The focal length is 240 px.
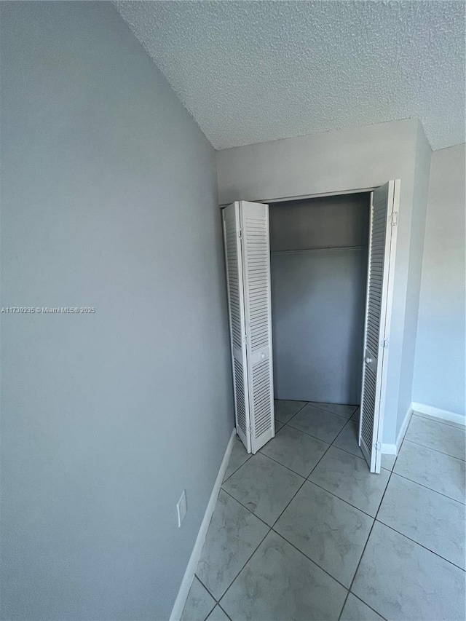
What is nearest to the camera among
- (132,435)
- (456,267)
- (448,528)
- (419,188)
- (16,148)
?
(16,148)

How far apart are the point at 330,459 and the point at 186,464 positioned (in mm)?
1340

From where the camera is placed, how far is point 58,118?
614mm

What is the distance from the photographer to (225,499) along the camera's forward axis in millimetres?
1719

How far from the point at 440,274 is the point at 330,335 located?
1.11m

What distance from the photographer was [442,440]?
215cm

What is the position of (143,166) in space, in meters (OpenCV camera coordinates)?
(-0.35, -0.57, 0.97)

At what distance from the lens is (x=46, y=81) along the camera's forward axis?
585mm

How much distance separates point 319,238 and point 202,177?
1415 millimetres

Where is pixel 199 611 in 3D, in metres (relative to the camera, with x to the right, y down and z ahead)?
(-0.16, 1.43, 1.16)

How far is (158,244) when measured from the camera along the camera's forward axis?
1.07 m

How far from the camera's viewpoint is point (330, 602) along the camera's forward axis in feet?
3.84

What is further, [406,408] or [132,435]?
[406,408]

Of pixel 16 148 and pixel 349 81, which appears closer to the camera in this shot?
pixel 16 148

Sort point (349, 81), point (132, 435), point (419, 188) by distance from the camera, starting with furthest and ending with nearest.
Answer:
1. point (419, 188)
2. point (349, 81)
3. point (132, 435)

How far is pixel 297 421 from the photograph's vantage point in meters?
2.52

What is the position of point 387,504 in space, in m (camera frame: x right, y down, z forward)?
(1.03, 1.29, 1.63)

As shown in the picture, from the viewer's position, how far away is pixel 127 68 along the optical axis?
0.88 metres

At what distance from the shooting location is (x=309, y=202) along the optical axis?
2482 millimetres

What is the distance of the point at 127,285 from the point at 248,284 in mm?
1086

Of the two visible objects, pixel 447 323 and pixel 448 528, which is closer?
pixel 448 528

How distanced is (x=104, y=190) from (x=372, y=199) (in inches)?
69.5

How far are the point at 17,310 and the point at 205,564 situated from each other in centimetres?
166
